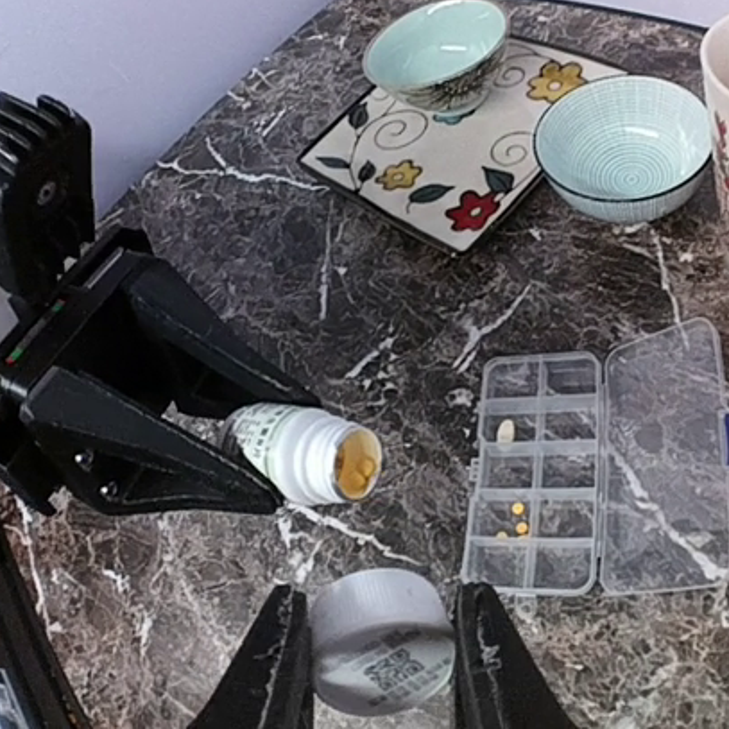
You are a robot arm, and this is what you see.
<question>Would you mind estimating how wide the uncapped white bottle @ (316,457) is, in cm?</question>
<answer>About 2.9 cm</answer>
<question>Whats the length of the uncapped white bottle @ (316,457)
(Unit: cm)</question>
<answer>About 4.4 cm</answer>
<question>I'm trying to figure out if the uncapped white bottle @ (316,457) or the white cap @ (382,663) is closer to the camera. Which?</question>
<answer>The white cap</answer>
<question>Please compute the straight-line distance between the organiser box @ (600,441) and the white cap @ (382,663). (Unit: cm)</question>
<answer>About 24.6 cm</answer>
